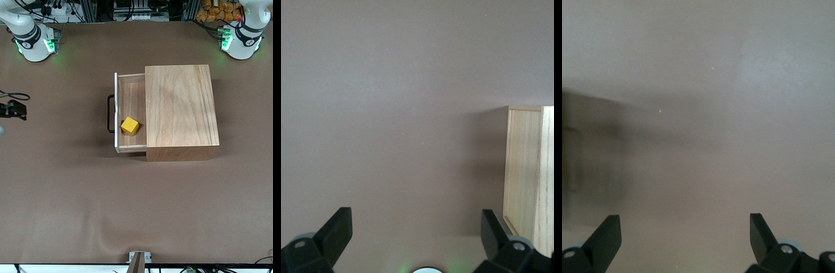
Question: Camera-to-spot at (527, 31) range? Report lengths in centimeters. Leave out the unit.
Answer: 59.8

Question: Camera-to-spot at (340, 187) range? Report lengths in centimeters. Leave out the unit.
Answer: 70.4

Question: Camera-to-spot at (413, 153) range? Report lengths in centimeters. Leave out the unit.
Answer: 67.0

